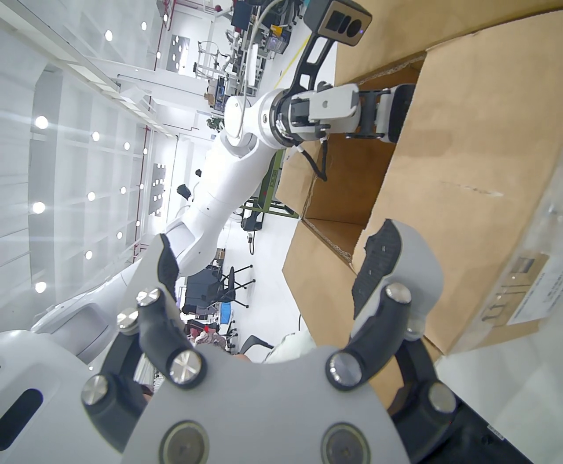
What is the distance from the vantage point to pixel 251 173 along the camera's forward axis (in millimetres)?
353

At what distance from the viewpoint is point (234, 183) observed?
1.190ft

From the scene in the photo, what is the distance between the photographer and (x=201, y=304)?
146.90 inches

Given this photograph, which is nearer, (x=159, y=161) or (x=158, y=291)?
(x=158, y=291)

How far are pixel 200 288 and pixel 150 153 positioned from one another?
4591 mm

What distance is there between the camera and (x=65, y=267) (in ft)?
13.298

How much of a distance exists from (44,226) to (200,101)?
427.0 cm

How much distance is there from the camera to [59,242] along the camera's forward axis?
12.762ft

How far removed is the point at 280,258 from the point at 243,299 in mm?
1673

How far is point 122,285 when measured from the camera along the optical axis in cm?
43.2

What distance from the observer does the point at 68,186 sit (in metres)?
3.967

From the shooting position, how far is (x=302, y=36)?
2996mm

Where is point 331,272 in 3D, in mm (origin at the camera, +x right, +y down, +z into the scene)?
(85, 70, 289)

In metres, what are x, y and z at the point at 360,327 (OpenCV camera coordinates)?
(0.031, 0.037, 0.071)

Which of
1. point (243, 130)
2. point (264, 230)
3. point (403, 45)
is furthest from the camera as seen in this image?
point (264, 230)

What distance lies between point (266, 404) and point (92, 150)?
6.073 metres

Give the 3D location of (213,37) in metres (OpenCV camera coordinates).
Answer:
(-1.428, -4.699, 5.059)

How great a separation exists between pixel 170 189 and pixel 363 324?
697.2cm

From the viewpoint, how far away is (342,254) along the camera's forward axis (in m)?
0.286

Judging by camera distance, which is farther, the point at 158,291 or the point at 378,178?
the point at 378,178

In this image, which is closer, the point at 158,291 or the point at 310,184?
the point at 158,291

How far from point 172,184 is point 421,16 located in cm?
688.7

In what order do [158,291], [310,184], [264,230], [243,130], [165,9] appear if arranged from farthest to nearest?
1. [165,9]
2. [264,230]
3. [310,184]
4. [243,130]
5. [158,291]
